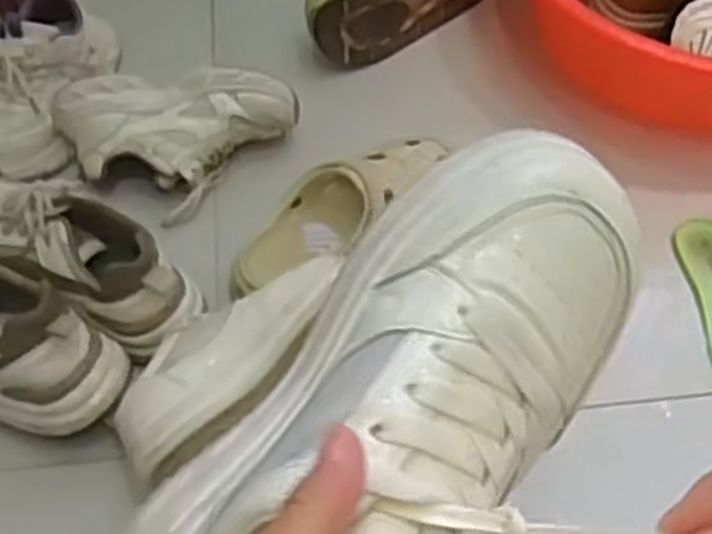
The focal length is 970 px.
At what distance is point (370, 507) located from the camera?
27.3cm

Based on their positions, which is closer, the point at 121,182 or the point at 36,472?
the point at 36,472

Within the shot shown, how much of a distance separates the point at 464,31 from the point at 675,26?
246mm

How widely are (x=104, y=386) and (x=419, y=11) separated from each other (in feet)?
1.805

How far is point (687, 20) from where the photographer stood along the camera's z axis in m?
1.013

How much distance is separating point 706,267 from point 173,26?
0.723m

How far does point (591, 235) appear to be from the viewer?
330mm

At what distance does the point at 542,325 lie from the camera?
0.322m

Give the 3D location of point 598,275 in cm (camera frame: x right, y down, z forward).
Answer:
(8.4, 0.3, 33.3)

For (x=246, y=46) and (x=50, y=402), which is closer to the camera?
(x=50, y=402)

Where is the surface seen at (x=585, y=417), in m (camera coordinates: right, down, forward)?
(0.211, 0.138, 0.888)

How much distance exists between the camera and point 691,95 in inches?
36.64

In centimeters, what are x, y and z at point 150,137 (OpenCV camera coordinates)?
(-19.6, -12.4, 93.0)

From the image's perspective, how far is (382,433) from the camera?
0.284 meters

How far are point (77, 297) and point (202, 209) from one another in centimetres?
16.6

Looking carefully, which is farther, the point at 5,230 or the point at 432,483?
the point at 5,230

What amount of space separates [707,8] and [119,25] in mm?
704

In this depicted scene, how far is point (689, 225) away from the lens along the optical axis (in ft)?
3.126

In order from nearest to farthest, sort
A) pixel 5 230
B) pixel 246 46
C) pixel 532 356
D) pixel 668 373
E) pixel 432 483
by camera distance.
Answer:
pixel 432 483 < pixel 532 356 < pixel 5 230 < pixel 668 373 < pixel 246 46

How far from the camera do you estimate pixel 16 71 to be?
37.81 inches

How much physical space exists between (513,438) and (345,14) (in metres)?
0.776

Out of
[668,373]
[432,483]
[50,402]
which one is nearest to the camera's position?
[432,483]

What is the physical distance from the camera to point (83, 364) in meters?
0.779
